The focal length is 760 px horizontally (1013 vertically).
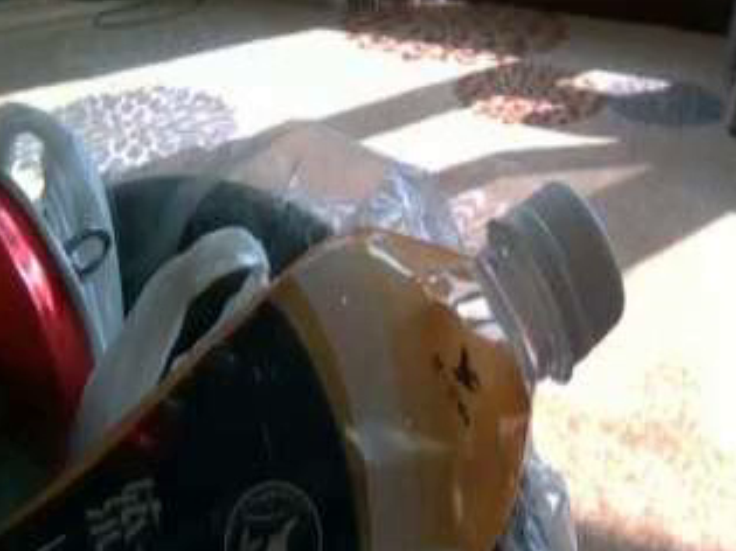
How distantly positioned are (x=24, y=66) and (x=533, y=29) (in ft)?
3.587

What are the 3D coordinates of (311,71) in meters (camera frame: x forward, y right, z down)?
(1.627, -0.105, -0.309)

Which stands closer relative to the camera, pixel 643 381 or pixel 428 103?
pixel 643 381

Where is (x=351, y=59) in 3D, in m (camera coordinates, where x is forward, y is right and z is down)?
(1.673, -0.026, -0.339)

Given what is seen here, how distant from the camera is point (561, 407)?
0.774m

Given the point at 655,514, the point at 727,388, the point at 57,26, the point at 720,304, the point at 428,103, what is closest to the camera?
the point at 655,514

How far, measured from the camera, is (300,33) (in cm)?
184.4

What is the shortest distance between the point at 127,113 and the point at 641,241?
37.17 inches

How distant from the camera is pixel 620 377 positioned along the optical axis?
80.4cm

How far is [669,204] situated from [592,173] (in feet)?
0.464

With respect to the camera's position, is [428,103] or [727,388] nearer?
[727,388]

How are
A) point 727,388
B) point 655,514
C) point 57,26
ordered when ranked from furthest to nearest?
point 57,26 → point 727,388 → point 655,514

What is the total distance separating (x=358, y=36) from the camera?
71.21 inches

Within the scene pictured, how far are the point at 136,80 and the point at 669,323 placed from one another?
1151 mm

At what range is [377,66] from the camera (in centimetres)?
163.1

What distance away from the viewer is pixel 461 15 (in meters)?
1.925

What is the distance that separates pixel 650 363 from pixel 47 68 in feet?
4.420

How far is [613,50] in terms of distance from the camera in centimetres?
168.0

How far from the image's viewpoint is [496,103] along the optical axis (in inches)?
57.07

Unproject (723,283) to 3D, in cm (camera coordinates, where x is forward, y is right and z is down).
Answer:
(92.9, 46.0, 0.5)

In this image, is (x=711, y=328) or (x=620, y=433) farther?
(x=711, y=328)

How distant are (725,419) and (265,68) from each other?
1160 millimetres

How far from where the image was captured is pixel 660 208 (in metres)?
1.097
